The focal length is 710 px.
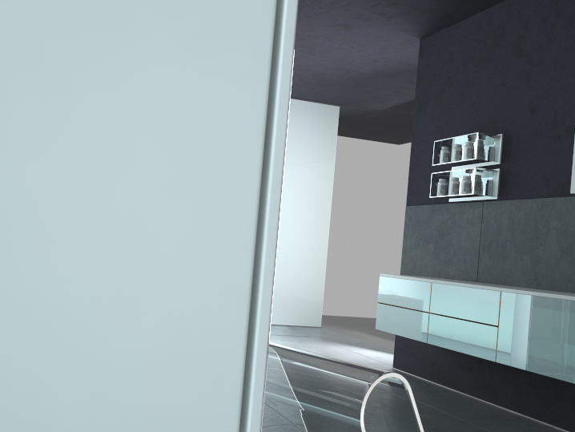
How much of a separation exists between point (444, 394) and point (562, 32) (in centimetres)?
340

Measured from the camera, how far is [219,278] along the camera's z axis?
0.71m

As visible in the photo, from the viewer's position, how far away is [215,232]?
2.32 ft

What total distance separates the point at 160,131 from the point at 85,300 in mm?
177

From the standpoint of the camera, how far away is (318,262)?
39.4 feet

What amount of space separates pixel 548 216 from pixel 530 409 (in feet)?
5.37

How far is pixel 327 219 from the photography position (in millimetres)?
12083

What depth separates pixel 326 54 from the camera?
9187 mm

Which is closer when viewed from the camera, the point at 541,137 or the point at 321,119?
the point at 541,137

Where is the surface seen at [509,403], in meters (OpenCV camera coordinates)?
(1.95, 1.64, 6.27)

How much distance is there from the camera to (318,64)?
382 inches

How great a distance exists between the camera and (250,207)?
721 mm

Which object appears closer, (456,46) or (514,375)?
(514,375)

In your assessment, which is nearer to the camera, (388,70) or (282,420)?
(282,420)

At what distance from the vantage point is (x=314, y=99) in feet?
39.1

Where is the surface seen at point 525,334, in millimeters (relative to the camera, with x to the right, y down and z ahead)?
(1688, 842, 5096)

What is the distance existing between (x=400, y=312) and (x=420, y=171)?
1995 mm

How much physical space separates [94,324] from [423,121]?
7.71 meters

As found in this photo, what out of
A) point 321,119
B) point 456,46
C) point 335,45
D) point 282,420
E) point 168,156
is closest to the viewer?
point 168,156

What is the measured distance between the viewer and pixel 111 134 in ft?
2.20

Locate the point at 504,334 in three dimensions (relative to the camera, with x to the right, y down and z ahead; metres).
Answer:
(1.60, 0.88, 5.31)

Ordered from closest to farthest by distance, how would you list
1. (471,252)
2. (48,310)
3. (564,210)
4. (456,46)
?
1. (48,310)
2. (564,210)
3. (471,252)
4. (456,46)

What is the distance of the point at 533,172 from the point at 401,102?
18.2ft
